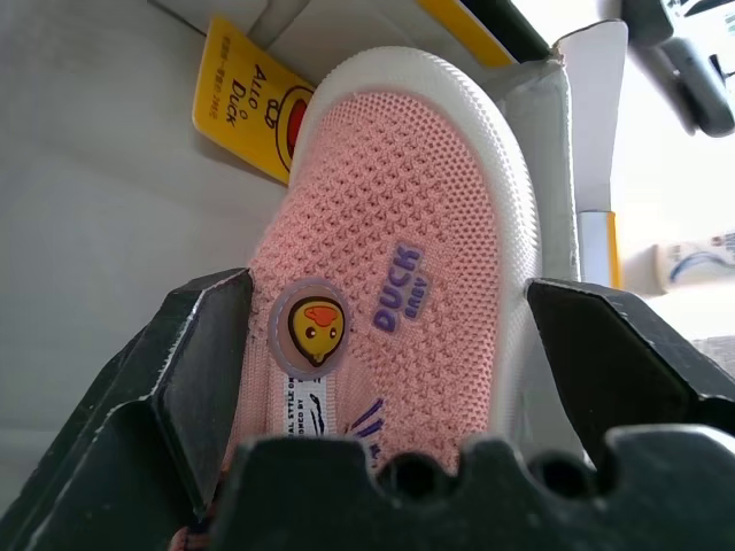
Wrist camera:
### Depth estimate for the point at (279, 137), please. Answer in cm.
14.3 centimeters.

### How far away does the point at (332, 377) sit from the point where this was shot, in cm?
10.4 centimeters.

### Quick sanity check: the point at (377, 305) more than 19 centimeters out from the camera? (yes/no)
No.

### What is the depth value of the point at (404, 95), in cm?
10.7 centimeters.

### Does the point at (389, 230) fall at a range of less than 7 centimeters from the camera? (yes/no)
No.

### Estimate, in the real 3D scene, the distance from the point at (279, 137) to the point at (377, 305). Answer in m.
0.070 meters.

